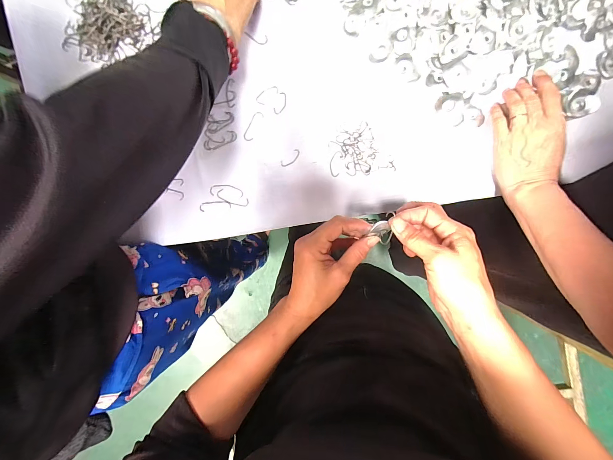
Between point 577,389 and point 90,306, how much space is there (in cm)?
132.3

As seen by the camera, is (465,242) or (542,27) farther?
(542,27)

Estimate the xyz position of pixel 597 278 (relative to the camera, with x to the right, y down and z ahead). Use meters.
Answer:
(0.272, 0.046, 0.251)

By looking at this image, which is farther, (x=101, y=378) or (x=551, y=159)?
(x=551, y=159)

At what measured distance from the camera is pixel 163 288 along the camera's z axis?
36.3 cm

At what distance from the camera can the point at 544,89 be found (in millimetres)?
331

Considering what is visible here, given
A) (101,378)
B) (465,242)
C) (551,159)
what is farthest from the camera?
(551,159)

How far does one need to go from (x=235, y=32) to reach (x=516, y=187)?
1.303ft

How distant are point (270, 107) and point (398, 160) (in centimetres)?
20.0

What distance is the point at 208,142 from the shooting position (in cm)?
40.1

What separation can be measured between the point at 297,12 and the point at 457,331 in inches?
17.70

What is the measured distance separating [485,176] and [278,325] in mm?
347

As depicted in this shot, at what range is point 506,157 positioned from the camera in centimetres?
35.2

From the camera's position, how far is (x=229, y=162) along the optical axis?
15.94 inches

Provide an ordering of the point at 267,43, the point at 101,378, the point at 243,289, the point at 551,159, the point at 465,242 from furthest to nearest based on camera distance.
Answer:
the point at 243,289 → the point at 267,43 → the point at 551,159 → the point at 101,378 → the point at 465,242

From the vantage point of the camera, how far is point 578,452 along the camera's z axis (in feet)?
0.689

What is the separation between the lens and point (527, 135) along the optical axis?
12.91 inches

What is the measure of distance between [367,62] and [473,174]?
21.8 cm

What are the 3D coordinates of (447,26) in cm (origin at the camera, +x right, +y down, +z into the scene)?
(18.4, -26.6, 35.1)

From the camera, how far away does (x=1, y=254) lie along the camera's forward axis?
11.1cm

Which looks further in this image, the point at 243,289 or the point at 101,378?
the point at 243,289

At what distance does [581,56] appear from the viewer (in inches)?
14.21

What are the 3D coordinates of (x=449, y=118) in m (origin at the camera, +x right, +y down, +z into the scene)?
(0.196, -0.152, 0.368)
